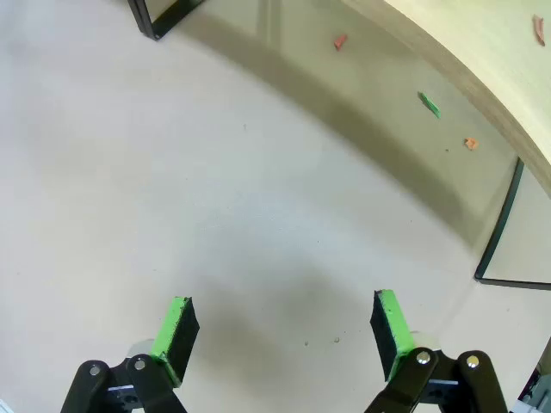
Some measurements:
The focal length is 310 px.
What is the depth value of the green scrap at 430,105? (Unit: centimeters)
It's 27.7 cm away.
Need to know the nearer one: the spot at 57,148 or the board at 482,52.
Pretty sure it's the board at 482,52.
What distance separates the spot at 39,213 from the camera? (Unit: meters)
Close to 0.223 m.
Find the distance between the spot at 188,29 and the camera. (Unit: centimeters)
It's 25.5 cm away.
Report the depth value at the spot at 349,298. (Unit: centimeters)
The camera is 24.8 cm from the spot at 349,298.
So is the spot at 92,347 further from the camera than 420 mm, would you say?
No
